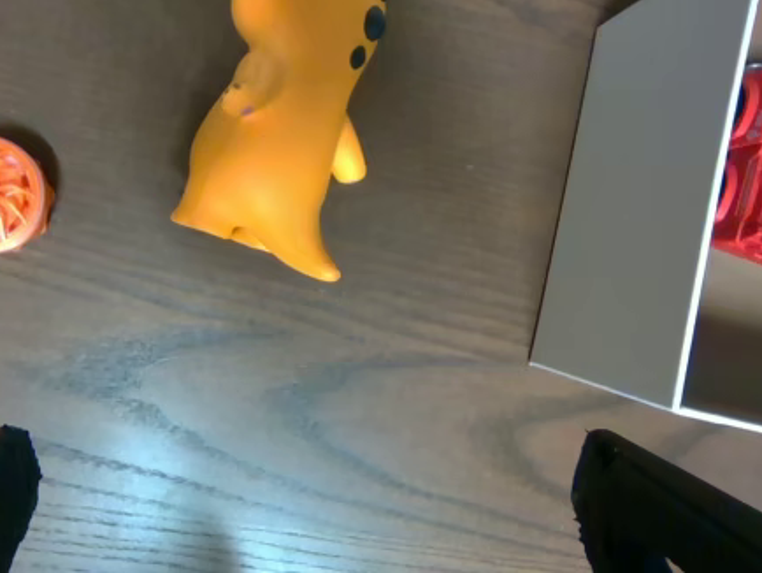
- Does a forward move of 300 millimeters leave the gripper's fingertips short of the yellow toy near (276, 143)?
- No.
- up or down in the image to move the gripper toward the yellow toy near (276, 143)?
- Up.
